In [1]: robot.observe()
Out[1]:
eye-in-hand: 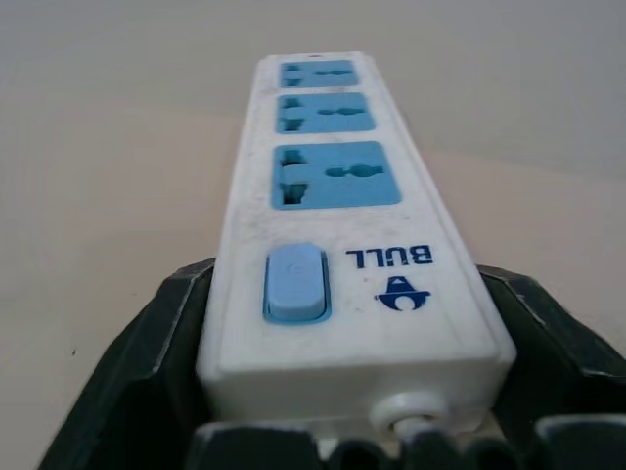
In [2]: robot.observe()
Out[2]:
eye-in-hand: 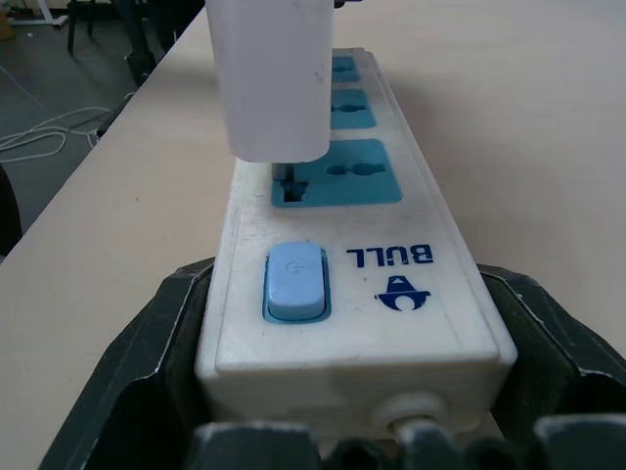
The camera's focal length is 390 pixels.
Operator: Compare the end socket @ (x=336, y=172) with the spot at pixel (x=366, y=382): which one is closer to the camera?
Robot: Going with the spot at pixel (x=366, y=382).
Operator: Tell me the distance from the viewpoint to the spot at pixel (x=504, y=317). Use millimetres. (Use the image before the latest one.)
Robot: It's roughly 72 mm from the lens.
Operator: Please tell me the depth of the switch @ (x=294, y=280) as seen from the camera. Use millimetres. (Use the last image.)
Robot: Approximately 70 mm.
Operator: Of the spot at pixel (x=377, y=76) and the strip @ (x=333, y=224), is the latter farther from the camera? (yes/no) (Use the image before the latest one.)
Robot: No
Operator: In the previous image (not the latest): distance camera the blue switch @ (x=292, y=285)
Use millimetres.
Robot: It's about 70 mm away.
